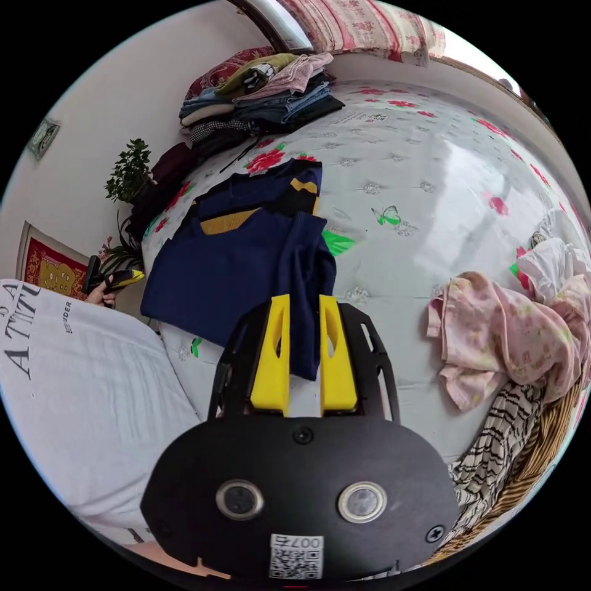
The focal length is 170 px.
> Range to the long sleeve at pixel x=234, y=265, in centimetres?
40.4 centimetres
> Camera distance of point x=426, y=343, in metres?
0.229 metres
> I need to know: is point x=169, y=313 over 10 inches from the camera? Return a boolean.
true
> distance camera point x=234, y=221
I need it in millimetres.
466 millimetres
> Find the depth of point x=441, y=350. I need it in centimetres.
21.6 centimetres
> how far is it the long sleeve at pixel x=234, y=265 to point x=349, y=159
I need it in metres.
0.477 metres
